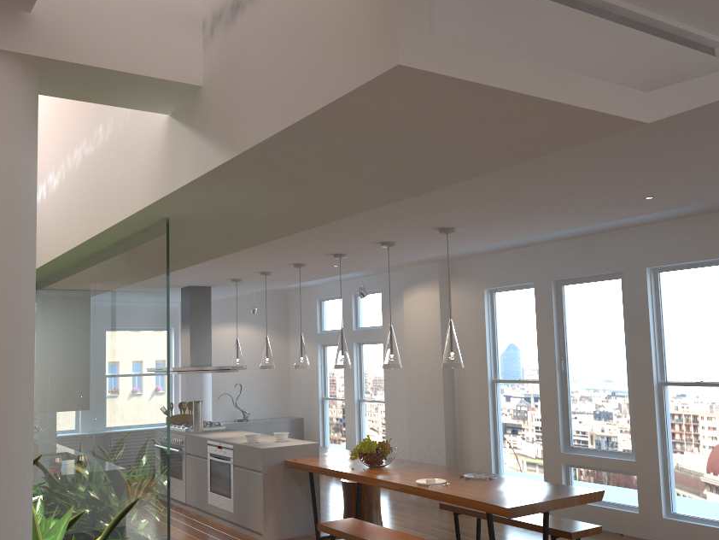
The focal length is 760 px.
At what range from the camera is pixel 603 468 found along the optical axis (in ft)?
22.6

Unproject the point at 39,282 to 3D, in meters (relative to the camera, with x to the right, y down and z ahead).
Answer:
(-2.36, 0.09, 5.60)

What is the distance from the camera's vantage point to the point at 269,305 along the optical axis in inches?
467

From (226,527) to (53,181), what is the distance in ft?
13.8

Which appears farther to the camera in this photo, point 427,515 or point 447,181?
point 427,515

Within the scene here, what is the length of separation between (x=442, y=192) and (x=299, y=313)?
7759 mm

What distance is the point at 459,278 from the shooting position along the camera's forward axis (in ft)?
28.4

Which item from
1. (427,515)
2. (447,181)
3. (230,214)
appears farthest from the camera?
(427,515)

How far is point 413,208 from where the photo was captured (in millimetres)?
4645

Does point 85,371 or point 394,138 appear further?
point 85,371

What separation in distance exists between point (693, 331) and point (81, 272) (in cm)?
483

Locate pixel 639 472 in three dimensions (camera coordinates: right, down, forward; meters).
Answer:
(2.44, 1.77, 6.57)

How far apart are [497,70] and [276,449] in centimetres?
564

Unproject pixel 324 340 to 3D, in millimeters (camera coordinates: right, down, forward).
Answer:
(-520, 1034, 11104)

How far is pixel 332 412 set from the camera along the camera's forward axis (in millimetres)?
10972

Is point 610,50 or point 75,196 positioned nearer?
point 610,50

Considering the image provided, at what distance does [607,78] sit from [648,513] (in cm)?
527

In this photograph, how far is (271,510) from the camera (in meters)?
6.84

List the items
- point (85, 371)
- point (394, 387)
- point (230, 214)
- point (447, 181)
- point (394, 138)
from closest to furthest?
point (394, 138), point (447, 181), point (230, 214), point (85, 371), point (394, 387)

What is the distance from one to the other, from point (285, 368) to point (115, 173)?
28.4ft

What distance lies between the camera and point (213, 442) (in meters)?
7.79

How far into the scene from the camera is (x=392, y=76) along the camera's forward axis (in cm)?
173

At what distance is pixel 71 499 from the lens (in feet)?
15.0
